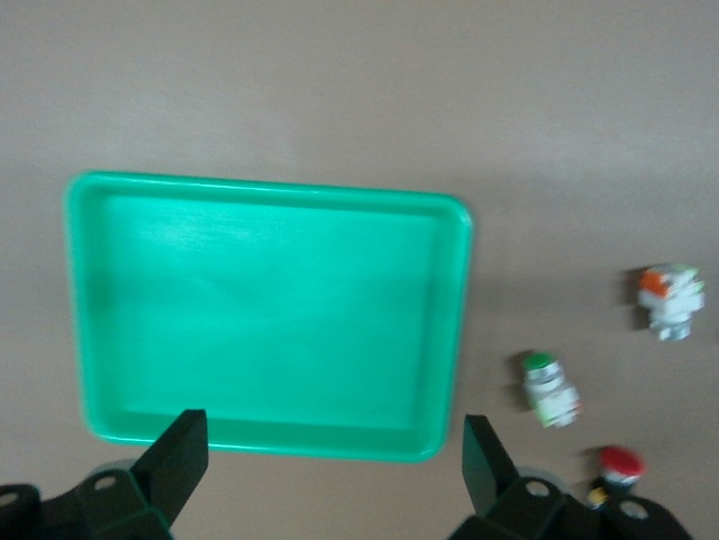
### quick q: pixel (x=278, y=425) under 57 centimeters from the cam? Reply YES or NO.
YES

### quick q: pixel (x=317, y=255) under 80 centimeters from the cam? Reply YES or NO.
YES

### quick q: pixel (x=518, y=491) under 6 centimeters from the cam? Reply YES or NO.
NO

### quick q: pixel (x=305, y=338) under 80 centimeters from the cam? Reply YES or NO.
YES

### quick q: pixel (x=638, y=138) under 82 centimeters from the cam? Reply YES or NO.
YES

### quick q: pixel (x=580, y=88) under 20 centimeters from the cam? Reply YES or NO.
NO

